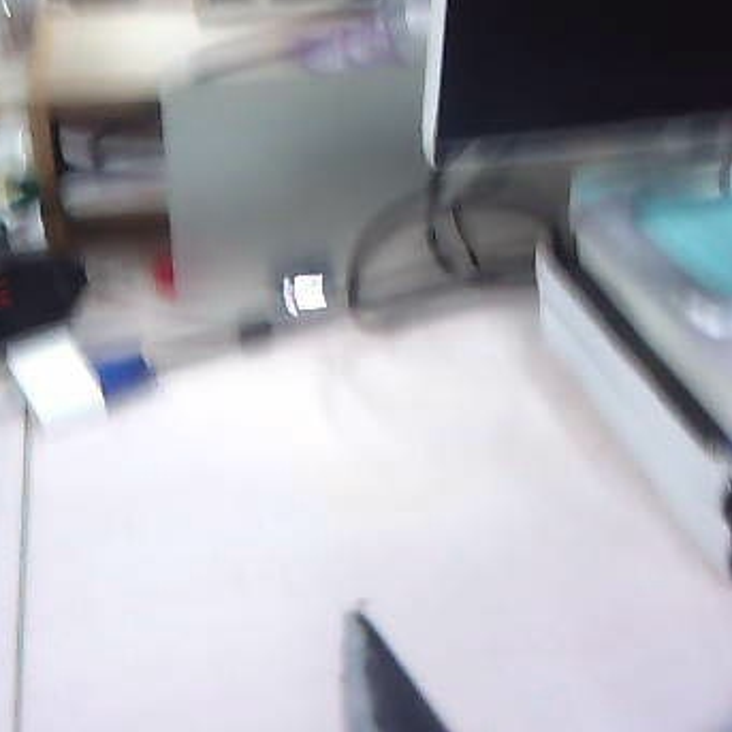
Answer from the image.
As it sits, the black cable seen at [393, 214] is 69 mm tall.
